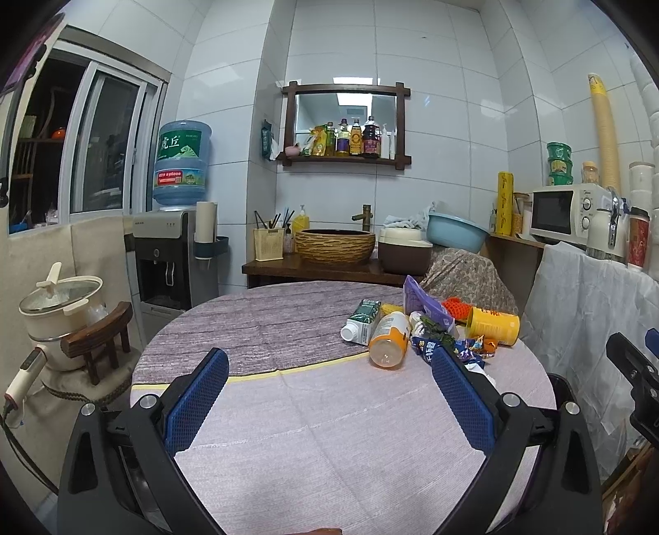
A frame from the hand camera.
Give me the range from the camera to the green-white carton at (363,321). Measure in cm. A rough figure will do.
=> It's roughly 44 centimetres from the lens.
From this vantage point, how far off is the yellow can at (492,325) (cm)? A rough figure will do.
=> It's 42 centimetres away.
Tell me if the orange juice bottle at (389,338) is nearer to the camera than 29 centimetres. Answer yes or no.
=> no
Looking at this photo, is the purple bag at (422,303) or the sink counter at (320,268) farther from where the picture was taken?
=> The sink counter sits farther back.
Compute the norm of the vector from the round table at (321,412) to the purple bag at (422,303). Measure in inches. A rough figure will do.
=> About 11 inches.
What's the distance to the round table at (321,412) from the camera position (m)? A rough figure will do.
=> It's about 0.28 metres away.
